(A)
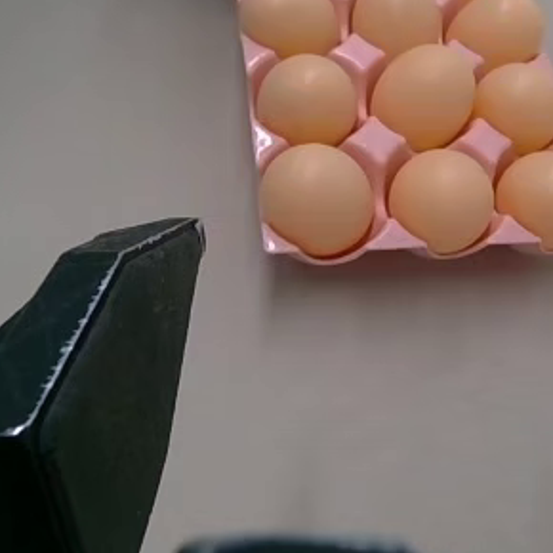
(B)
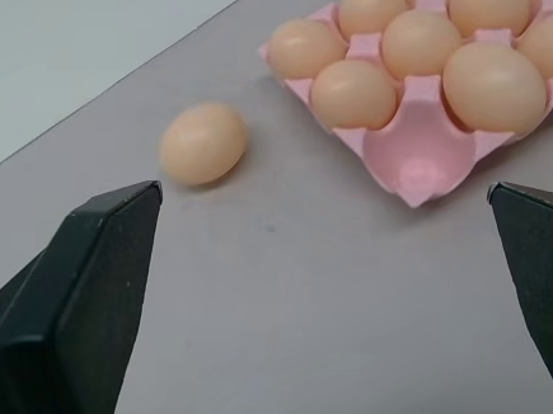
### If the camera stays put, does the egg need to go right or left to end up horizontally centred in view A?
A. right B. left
B. left

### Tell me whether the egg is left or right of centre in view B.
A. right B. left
A. right

